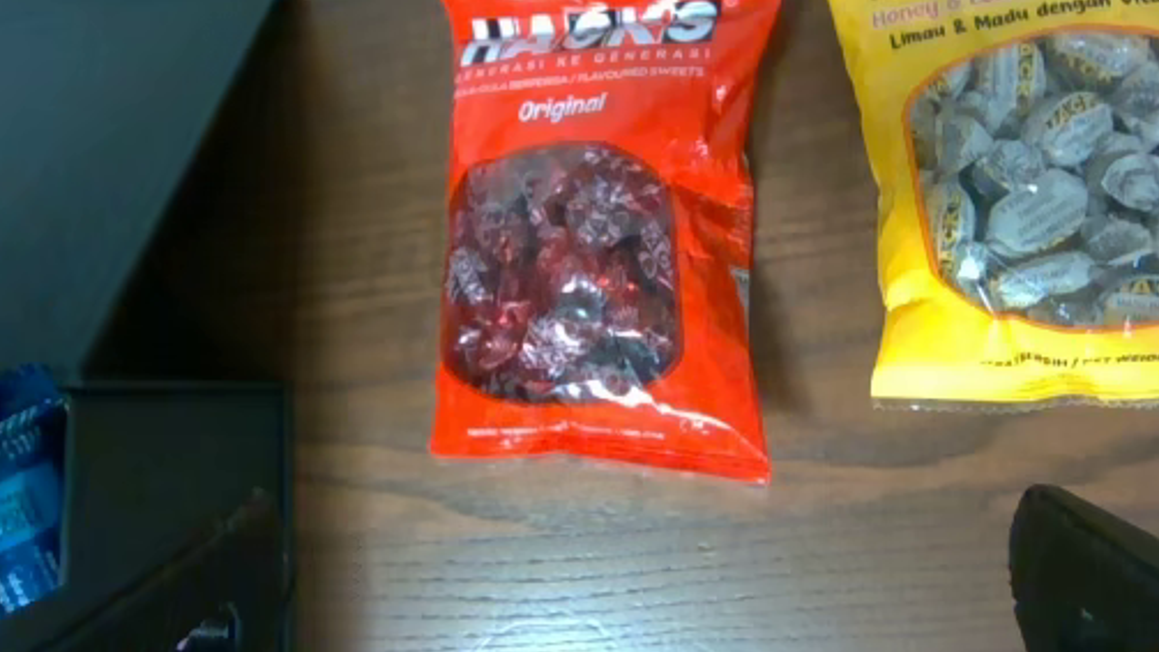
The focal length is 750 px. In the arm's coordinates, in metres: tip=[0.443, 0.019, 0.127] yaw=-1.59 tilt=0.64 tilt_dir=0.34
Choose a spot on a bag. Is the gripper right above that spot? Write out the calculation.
Bag: at (1100, 275)
Where the gripper would land: (743, 473)
Gap right in the picture ~ 0.091 m
Gap up in the picture ~ 0.051 m
Picture right, in the arm's axes = (cos(yaw), sin(yaw)) = (cos(-1.59), sin(-1.59)) = (-0.019, -1.000)
Picture up, in the arm's axes = (-sin(yaw), cos(yaw)) = (1.000, -0.019)
Move = gap right * picture right + gap up * picture up = 0.091 * (-0.019, -1.000) + 0.051 * (1.000, -0.019) = (0.049, -0.092) m
Target = tip + move = (0.443, 0.019) + (0.049, -0.092) = (0.492, -0.073) m
Length of the move = sqrt(0.049**2 + (-0.092)**2) = 0.104 m
Lined up (within 0.02 m)? 0.104 >= 0.02, so no
